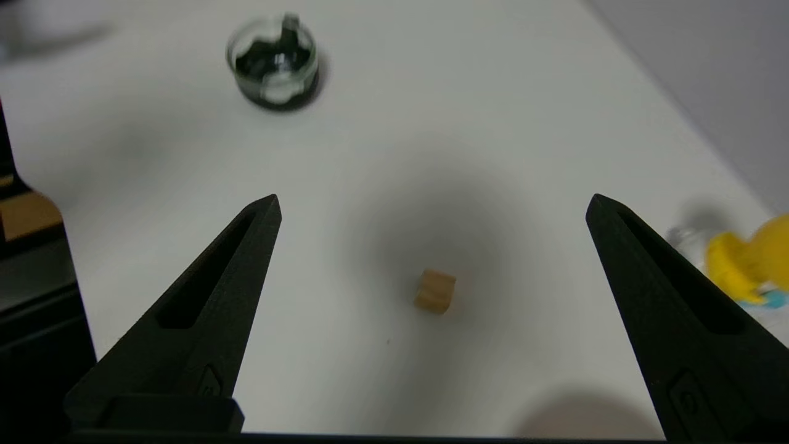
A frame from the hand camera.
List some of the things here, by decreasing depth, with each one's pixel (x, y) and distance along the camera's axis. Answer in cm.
- clear glass bowl: [273, 62], 37.1 cm
- small wooden cube: [434, 295], 29.9 cm
- yellow rubber duck: [749, 272], 29.1 cm

